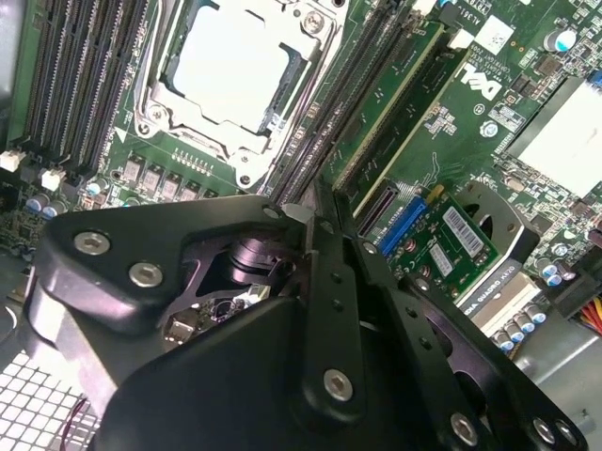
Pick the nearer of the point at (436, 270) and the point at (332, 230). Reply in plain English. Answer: The point at (332, 230) is closest.
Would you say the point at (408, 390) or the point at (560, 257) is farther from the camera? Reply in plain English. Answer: The point at (560, 257), I'd say.
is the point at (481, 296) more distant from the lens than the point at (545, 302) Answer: Nope.
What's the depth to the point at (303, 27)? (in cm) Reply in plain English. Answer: Depth: 15.8 centimetres.
